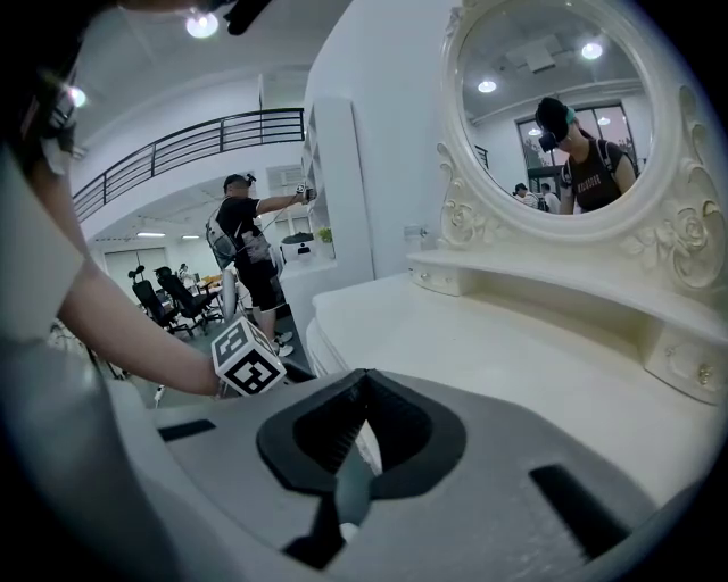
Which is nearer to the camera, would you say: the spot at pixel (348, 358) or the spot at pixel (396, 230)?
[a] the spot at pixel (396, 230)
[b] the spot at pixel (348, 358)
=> [b]
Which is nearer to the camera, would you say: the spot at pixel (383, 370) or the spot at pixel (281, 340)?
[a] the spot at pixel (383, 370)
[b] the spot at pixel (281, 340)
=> [a]
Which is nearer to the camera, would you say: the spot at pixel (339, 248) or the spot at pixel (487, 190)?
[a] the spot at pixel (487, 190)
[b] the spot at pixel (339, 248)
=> [a]
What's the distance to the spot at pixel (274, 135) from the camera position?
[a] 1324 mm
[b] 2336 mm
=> [b]
